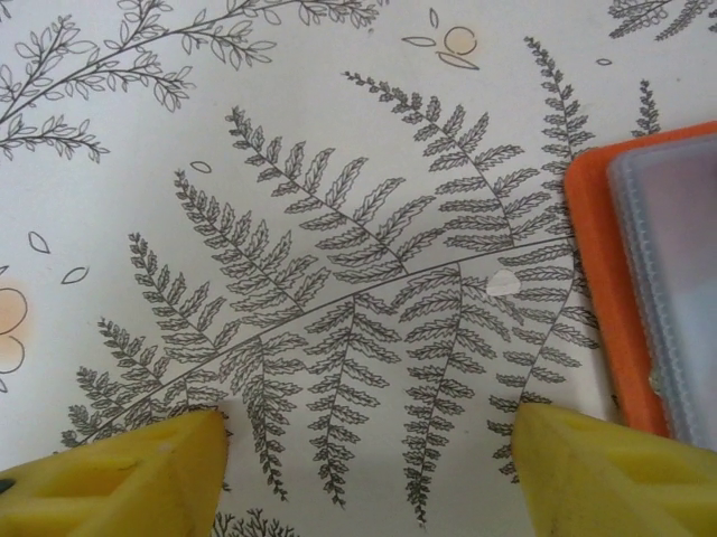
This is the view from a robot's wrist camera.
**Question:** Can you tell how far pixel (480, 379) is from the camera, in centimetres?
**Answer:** around 9.5 cm

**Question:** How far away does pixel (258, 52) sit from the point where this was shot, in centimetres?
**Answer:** around 10.5 cm

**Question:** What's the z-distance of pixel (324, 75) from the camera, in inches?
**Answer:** around 4.1 in

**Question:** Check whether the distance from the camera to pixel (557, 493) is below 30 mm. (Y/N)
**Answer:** N

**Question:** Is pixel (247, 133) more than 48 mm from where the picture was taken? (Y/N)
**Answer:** Y

